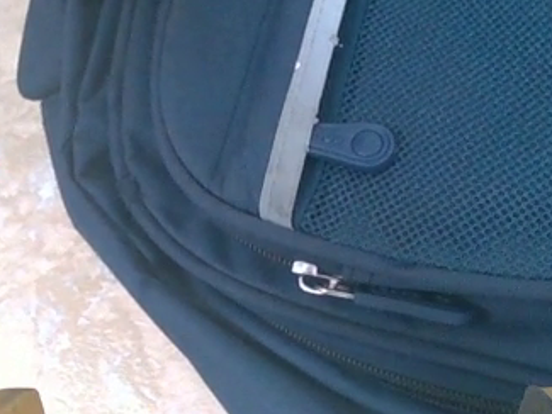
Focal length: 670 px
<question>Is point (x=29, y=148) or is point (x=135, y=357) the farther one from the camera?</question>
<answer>Point (x=29, y=148).</answer>
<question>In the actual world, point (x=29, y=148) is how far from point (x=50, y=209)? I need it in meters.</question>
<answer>Roughly 0.032 m.</answer>
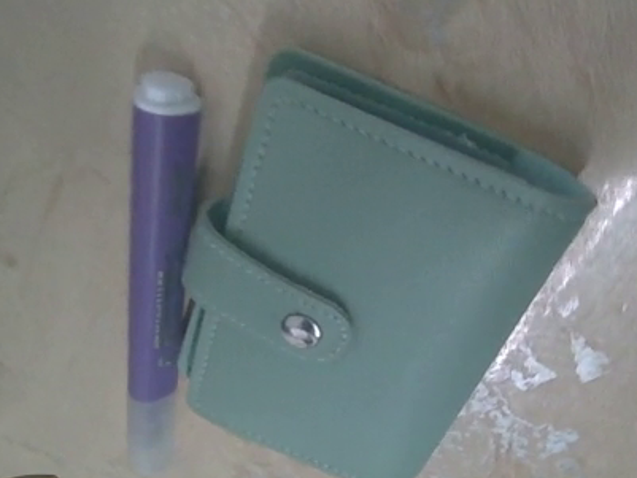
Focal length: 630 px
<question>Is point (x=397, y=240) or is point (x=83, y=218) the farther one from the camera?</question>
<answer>Point (x=83, y=218).</answer>
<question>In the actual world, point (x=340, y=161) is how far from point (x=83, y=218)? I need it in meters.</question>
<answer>Roughly 0.086 m.</answer>
